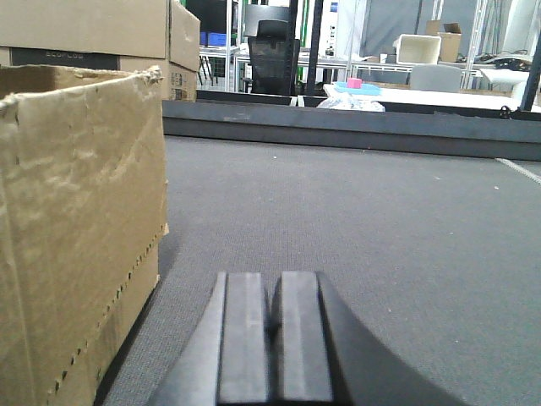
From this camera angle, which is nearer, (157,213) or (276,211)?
(157,213)

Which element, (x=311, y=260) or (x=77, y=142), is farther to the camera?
(x=311, y=260)

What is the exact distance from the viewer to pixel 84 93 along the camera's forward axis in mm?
233

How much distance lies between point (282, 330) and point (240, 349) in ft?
0.03

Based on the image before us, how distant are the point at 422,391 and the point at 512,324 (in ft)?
1.24

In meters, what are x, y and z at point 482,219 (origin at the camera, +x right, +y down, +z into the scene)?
(0.309, 0.044, 0.613)

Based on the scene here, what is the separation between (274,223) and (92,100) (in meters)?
0.34

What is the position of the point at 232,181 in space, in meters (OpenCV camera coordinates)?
(-0.065, -0.013, 0.711)

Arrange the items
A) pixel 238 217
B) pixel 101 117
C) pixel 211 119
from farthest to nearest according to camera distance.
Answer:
pixel 211 119
pixel 238 217
pixel 101 117

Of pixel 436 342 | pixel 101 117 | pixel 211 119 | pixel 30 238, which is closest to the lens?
pixel 30 238

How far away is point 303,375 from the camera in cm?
7.7

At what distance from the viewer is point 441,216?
0.61 metres

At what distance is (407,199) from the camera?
26.43 inches

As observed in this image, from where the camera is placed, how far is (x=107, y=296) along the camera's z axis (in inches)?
11.28

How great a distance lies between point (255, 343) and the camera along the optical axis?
0.08m

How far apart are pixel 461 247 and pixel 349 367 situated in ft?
1.64

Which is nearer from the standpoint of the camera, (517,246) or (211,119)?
(517,246)

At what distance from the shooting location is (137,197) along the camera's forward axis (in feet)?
1.11

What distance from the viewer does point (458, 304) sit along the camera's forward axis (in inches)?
15.91

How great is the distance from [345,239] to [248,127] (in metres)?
0.56

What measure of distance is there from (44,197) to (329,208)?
1.569ft

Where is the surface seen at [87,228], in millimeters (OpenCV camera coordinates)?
(-93, 20, 215)

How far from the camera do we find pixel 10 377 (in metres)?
0.20
